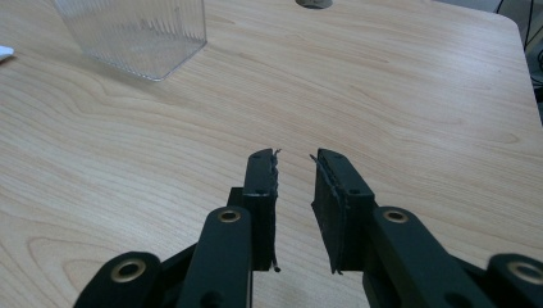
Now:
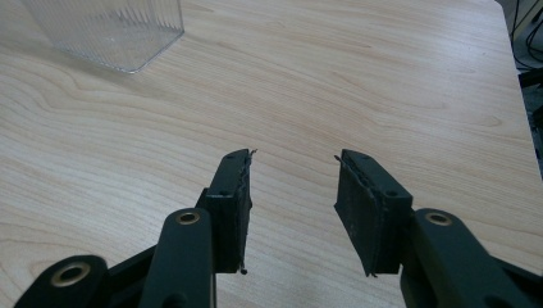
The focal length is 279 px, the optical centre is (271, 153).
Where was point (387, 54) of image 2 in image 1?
[404, 69]
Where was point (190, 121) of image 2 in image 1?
[213, 129]
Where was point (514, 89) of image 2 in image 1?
[531, 107]
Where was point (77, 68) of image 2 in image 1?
[105, 75]
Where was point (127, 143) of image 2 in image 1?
[153, 148]
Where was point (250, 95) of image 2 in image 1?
[271, 106]
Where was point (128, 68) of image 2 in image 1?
[154, 76]
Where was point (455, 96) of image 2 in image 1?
[471, 113]
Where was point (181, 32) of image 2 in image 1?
[204, 43]
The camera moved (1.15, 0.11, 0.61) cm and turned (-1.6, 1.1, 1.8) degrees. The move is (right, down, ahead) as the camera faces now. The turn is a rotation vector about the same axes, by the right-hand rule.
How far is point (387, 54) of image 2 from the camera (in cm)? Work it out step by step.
In image 1: (404, 69)
Lens distortion: small
Without the rotation = (404, 69) rotated by (1.6, -1.1, -1.8) degrees = (396, 57)
Disparity in x = 396 - 387 = 9 px, too small to triangulate
Estimated depth ≈ 27.3 cm
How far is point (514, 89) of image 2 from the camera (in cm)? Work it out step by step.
In image 1: (531, 107)
Lens distortion: small
Without the rotation = (531, 107) rotated by (1.6, -1.1, -1.8) degrees = (521, 92)
Disparity in x = 521 - 514 = 7 px, too small to triangulate
Estimated depth ≈ 24.8 cm
